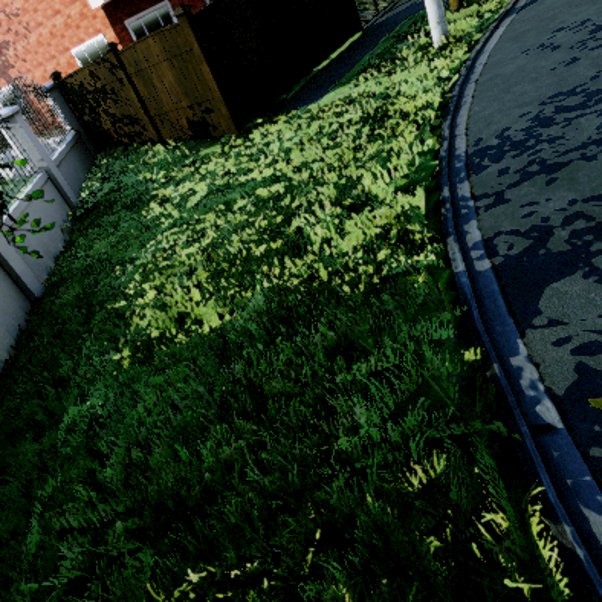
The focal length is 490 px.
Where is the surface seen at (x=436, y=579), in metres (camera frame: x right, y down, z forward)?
(0.63, 1.34, 2.56)

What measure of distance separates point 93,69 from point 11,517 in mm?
10557

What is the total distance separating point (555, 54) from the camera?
24.7 ft

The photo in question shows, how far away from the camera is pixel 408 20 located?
41.3ft

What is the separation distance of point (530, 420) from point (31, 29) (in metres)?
18.6

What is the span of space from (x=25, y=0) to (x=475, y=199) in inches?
642

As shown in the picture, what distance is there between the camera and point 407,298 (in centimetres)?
430

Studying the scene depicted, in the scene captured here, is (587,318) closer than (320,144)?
Yes

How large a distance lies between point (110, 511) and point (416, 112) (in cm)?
678

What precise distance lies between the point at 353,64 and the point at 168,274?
7.64m

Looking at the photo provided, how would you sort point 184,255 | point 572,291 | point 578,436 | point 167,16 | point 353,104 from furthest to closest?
point 167,16 → point 353,104 → point 184,255 → point 572,291 → point 578,436

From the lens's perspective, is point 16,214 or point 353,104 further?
point 353,104

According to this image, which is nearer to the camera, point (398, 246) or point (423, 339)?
point (423, 339)

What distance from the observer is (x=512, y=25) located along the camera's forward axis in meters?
9.46

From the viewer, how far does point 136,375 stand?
471 centimetres

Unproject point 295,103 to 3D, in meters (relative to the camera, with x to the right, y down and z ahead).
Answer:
(-0.17, -4.46, 10.77)

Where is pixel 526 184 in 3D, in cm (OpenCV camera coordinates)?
(224, -121, 520)

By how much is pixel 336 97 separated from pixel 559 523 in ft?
29.6

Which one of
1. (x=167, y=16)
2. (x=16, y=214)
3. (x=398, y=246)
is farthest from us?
(x=167, y=16)

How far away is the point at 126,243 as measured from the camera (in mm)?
7844

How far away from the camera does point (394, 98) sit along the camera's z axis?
8.47 metres

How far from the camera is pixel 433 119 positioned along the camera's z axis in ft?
23.6

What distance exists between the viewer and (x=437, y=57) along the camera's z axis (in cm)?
944
